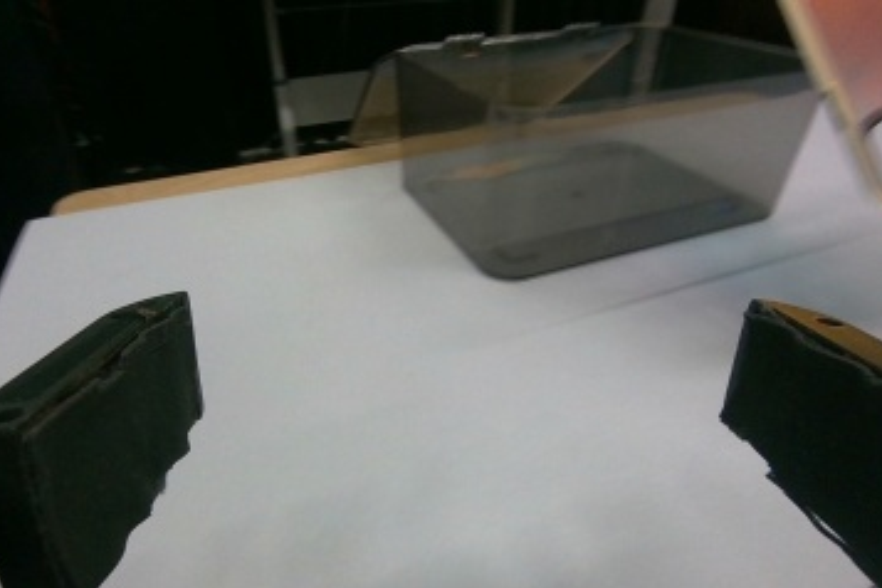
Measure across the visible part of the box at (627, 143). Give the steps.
Actual size ~ 25.5 cm
Edges: (404, 165), (805, 127)
Size in pixels = sqrt((805 - 404)**2 + (165 - 127)**2) = 403 px
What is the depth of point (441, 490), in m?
0.200
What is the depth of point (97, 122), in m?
1.686
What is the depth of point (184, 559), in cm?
18.0
